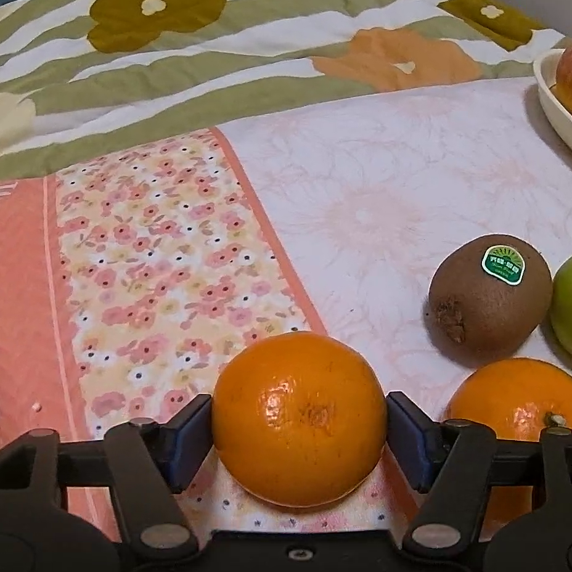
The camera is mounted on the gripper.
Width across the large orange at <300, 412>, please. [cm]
I'd put it at 5.3 cm.
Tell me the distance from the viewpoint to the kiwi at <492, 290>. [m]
0.169 m, roughly.
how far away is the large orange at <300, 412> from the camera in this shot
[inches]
The large orange at <300, 412> sits about 5.0 in away.
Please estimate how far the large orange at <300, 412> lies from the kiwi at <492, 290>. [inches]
Best guess: 3.6 in.
